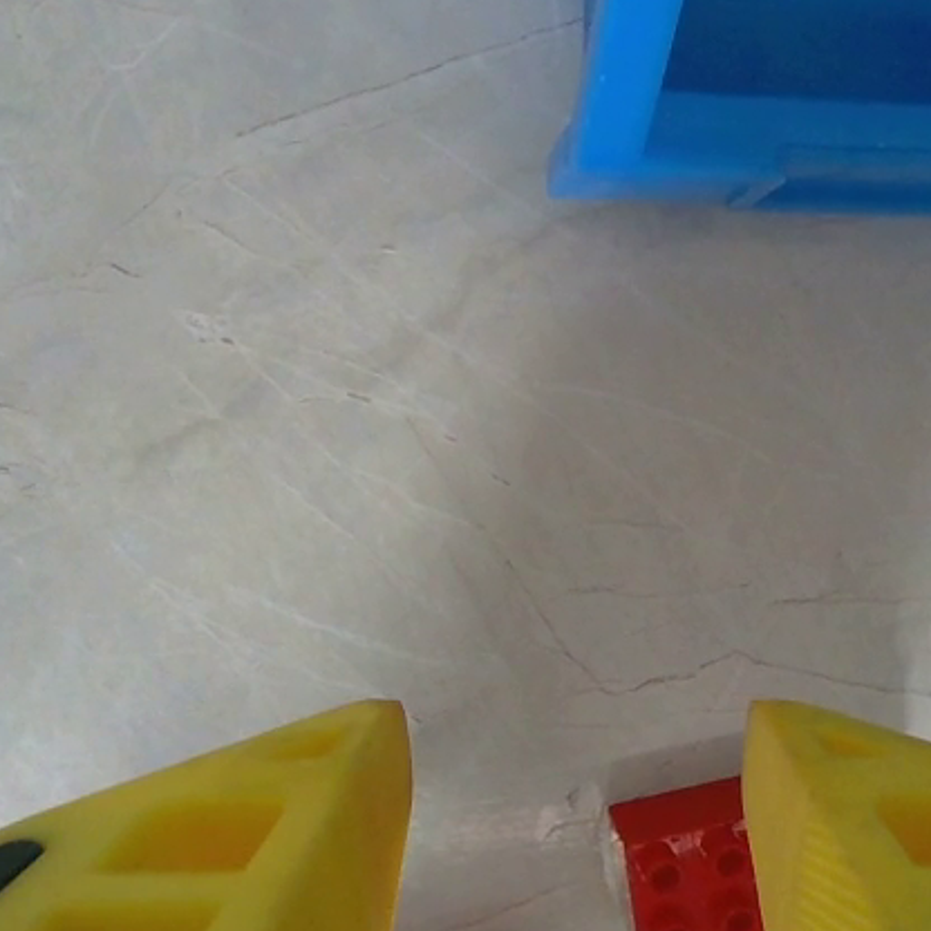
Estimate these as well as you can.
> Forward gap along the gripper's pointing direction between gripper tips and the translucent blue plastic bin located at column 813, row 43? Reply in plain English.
Ignoring sideways offset, the translucent blue plastic bin located at column 813, row 43 is ahead of the fingertips along the gripper's pointing direction by 17 centimetres.
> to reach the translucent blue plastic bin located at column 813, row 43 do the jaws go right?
Yes
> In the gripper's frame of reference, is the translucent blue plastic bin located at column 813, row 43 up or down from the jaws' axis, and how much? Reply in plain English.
The up/down offset of the translucent blue plastic bin located at column 813, row 43 from the tool axis, in the end effector's frame, is 6 centimetres up.
